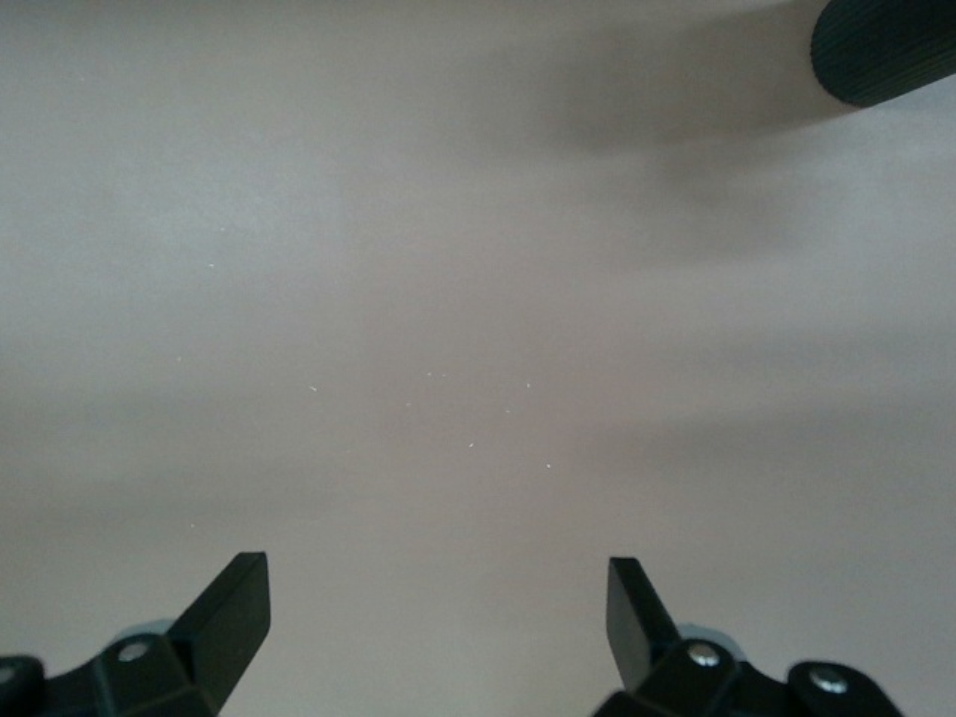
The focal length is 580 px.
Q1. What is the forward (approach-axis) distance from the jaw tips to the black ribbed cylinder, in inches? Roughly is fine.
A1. 10 inches in the pointing direction.

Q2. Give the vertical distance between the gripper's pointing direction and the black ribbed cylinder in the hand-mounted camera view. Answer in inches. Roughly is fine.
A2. Roughly 9 inches up.

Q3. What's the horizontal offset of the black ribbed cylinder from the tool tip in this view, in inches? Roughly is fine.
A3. Best guess: 11 inches right.

